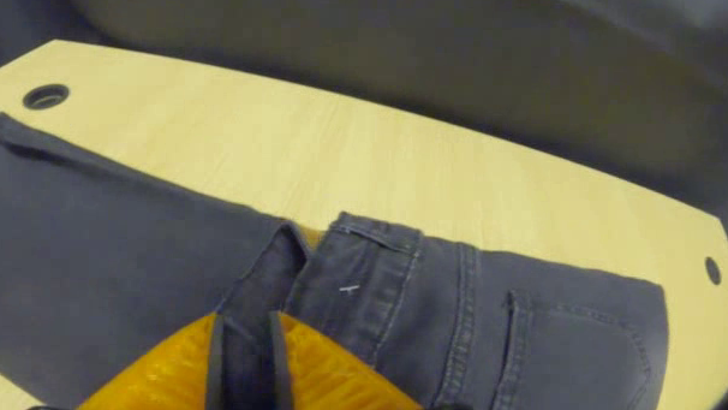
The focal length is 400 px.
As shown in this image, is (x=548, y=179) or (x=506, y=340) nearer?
(x=506, y=340)

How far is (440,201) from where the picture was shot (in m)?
0.316

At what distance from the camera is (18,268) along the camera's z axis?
150 millimetres

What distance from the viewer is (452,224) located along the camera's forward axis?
29.8 cm

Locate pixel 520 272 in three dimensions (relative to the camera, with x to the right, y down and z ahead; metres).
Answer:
(0.105, 0.050, 0.235)

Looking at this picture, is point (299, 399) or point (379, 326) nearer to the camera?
point (299, 399)

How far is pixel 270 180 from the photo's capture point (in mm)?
284

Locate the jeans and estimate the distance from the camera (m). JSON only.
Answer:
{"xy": [99, 261], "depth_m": 0.173}

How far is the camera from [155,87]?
1.128 ft

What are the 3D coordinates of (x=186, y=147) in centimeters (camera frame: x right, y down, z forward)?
(-14.4, -5.3, 28.9)

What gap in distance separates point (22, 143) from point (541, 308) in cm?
39.1

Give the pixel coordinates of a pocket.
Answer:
(579, 357)

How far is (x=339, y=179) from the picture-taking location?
0.305 metres

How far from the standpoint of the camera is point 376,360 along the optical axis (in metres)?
0.164

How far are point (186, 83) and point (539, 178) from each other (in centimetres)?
39.7

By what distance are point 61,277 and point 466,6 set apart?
0.404 metres

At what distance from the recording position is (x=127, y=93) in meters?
0.326

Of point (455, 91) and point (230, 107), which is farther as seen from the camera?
point (455, 91)

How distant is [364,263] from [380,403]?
11.9 cm
